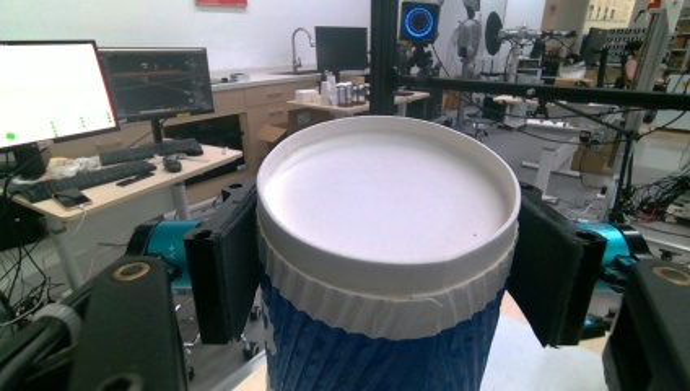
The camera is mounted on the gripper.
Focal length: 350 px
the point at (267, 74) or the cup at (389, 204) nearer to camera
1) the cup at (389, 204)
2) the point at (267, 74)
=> 1) the cup at (389, 204)
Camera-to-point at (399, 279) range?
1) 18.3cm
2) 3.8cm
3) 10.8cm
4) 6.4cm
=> 4) 6.4cm
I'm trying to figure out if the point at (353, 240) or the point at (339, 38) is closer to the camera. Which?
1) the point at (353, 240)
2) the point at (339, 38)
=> 1) the point at (353, 240)
